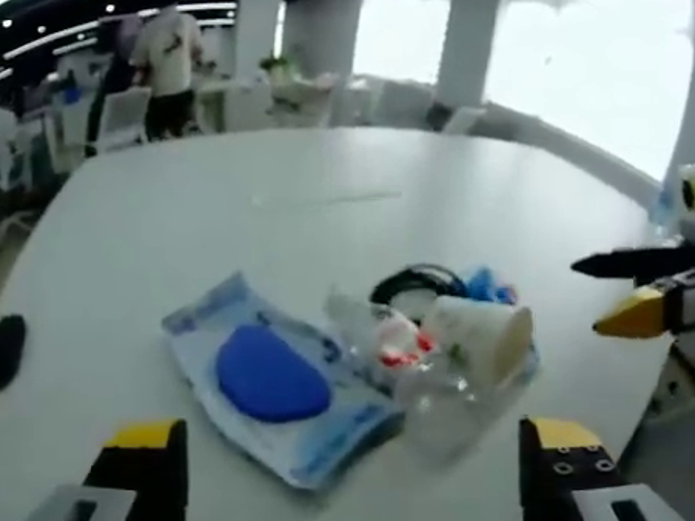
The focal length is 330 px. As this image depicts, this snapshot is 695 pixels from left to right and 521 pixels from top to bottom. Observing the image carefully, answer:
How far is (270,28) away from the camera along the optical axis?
171.34 inches

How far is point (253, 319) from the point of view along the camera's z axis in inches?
11.97

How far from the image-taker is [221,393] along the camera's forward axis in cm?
22.8

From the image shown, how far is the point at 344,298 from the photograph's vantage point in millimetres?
297

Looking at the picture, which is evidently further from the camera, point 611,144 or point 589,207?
point 611,144

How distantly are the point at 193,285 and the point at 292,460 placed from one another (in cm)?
23.6

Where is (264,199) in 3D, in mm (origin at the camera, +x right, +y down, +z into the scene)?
(-145, -107, 553)

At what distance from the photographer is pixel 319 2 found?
163.88 inches

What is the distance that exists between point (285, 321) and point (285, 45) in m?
6.439

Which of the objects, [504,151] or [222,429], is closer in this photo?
[222,429]

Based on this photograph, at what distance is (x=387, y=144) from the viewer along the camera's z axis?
1.011 meters

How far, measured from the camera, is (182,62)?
195.0 centimetres

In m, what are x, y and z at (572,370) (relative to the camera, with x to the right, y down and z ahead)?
(0.258, 0.121, 0.294)

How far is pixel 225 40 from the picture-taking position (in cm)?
430.0

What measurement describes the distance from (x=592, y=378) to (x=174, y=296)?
49.0 cm

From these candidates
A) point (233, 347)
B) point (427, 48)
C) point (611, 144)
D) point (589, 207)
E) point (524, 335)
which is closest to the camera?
point (524, 335)

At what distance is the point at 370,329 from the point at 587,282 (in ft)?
1.466

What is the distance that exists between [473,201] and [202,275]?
1.860ft

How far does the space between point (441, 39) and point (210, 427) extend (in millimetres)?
3551

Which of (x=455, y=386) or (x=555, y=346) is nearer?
(x=455, y=386)

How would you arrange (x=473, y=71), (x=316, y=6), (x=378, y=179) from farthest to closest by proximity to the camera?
(x=316, y=6) → (x=473, y=71) → (x=378, y=179)

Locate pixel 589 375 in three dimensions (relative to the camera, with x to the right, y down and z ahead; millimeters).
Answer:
(284, 129, 289)

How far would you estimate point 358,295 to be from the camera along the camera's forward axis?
1.202ft
